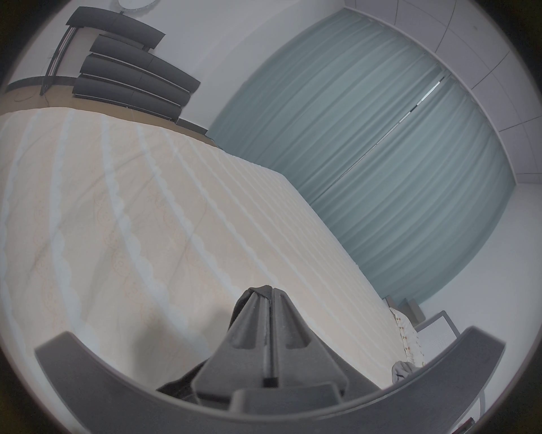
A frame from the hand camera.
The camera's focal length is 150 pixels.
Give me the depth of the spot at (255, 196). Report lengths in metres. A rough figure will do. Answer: About 0.43 metres from the camera.
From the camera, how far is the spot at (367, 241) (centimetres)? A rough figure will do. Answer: Approximately 121 centimetres.
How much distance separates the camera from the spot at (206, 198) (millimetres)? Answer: Looks like 255 millimetres.
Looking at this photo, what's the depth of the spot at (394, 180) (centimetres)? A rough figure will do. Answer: Looks like 105 centimetres.
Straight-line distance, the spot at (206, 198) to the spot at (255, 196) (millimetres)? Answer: Straight line: 191 millimetres.
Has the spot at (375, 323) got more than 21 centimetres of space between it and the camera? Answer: Yep.
